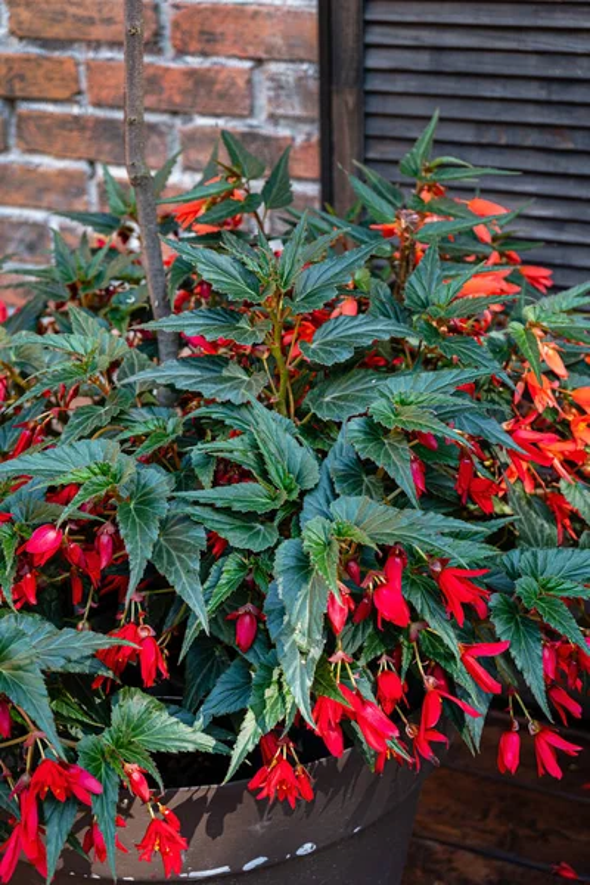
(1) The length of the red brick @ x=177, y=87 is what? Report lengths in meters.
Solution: 0.21
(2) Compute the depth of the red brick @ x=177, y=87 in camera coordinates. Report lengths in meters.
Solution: 2.33
